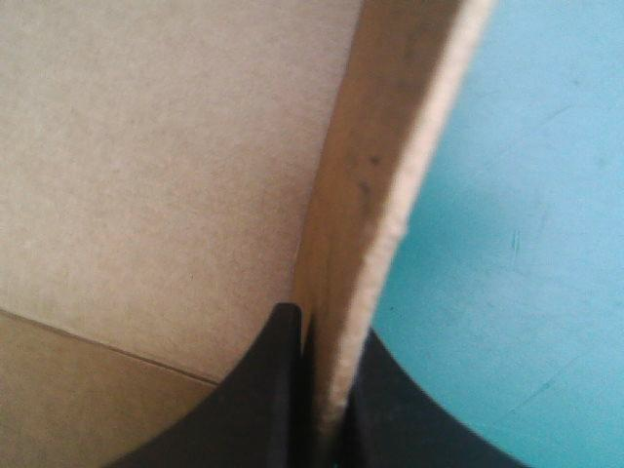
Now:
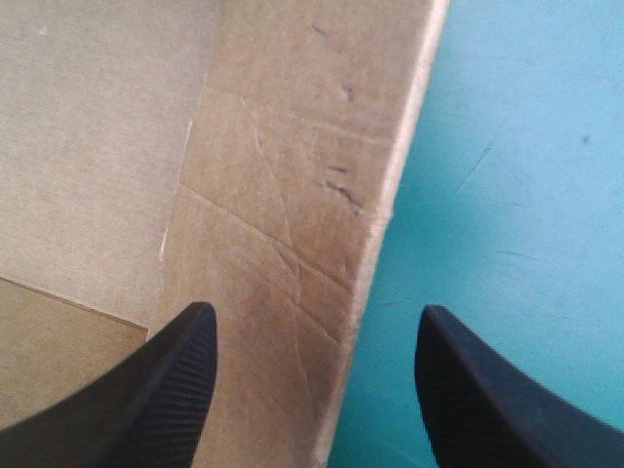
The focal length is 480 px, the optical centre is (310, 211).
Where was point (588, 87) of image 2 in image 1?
out of view
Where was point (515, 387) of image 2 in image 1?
on the gripper
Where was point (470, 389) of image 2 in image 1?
on the gripper
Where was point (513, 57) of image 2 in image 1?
[602, 296]
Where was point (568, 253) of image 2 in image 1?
out of view
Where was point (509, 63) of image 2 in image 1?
[596, 302]
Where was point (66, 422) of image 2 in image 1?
on the gripper
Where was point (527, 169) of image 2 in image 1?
[585, 417]
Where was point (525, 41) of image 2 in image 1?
[620, 283]
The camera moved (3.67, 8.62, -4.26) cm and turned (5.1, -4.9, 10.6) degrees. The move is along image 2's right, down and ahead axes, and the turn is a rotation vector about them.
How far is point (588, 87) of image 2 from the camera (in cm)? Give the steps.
Same point in image 1: out of view, so can't triangulate
Depth by eye: about 19.3 cm
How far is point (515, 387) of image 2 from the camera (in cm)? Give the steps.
Same point in image 1: it moves with the camera, so can't triangulate
Depth by eye: about 8.3 cm
